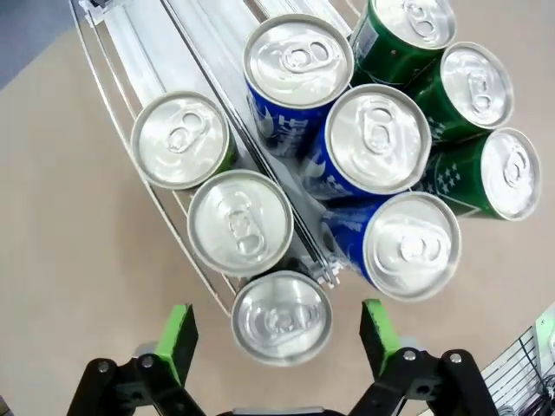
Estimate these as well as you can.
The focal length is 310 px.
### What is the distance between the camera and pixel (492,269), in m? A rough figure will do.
Roughly 0.28 meters from the viewpoint.

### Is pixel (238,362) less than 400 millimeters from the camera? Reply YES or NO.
YES

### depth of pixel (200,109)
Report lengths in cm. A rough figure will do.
Roughly 15 centimeters.

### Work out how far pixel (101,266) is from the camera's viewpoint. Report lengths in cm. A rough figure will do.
The camera is 27 centimeters from pixel (101,266).

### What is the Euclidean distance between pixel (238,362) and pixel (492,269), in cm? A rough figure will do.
I'd say 29 centimeters.

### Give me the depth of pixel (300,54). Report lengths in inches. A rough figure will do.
Its depth is about 5 inches.

